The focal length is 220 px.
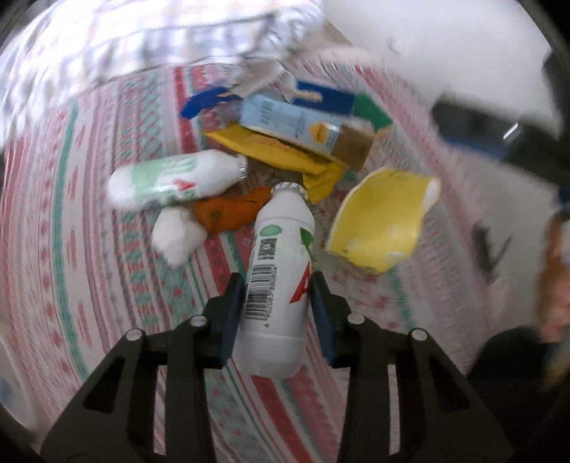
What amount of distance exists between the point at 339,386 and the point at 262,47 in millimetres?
384

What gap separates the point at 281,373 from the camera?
0.083 meters

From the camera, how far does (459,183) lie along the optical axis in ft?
0.910

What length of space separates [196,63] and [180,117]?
0.087 m

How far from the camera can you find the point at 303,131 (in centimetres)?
16.4

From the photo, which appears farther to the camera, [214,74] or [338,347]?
[214,74]

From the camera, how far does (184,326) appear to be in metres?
0.071

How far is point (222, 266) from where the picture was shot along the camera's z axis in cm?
16.4

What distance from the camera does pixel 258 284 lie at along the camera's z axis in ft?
0.342

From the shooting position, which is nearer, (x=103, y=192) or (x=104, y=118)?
(x=103, y=192)

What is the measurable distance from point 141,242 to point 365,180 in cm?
20.8

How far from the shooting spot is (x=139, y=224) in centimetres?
16.0

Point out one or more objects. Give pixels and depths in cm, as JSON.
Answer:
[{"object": "yellow bag", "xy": [285, 149], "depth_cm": 17.0}, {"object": "white plastic bottle", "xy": [280, 271], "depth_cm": 10.4}, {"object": "crumpled white tissue", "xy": [176, 234], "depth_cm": 14.5}, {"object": "orange wrapper", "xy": [228, 211], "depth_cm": 16.2}, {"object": "light blue carton", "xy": [296, 124], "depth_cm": 16.3}, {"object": "yellow paper bowl", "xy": [381, 217], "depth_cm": 14.7}]

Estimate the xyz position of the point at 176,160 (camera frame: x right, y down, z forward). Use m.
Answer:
(-0.077, -0.050, 0.152)

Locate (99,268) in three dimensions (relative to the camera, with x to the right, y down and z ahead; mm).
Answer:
(-150, 37, 139)

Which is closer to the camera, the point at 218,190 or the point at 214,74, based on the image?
the point at 218,190

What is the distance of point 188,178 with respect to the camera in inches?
5.91

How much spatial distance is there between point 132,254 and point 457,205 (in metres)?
0.421
